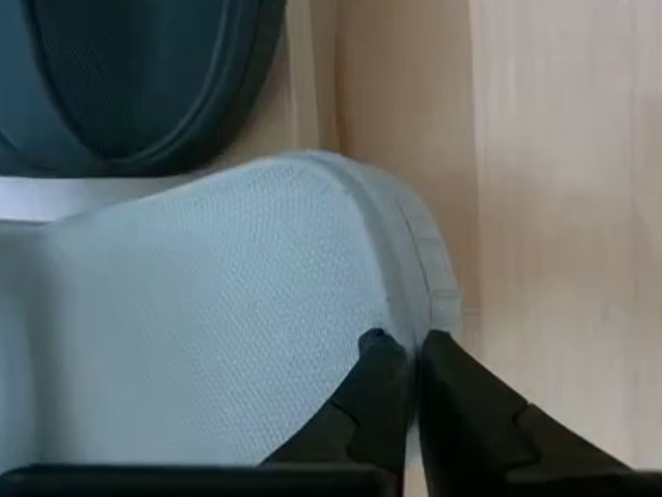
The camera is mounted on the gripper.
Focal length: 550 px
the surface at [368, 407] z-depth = 7.1 centimeters
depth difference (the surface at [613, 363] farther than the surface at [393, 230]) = 4.3 centimeters
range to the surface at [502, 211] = 17.1 centimeters
